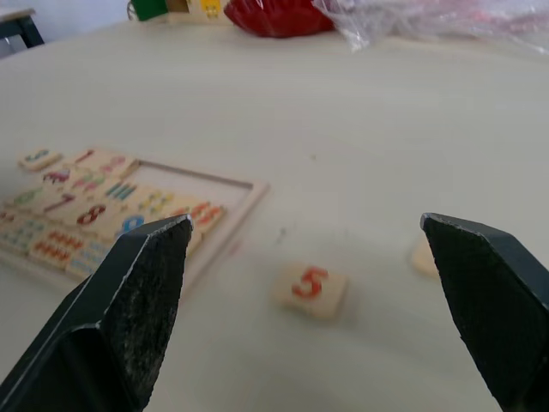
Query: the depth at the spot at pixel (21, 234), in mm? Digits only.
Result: 226
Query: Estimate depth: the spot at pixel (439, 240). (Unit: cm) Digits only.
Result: 9.2
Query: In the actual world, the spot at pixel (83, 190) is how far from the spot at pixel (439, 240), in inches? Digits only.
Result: 10.2
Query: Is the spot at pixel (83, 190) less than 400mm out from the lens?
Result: yes
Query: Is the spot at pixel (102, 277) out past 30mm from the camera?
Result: yes
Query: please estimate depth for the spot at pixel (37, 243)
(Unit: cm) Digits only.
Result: 21.7
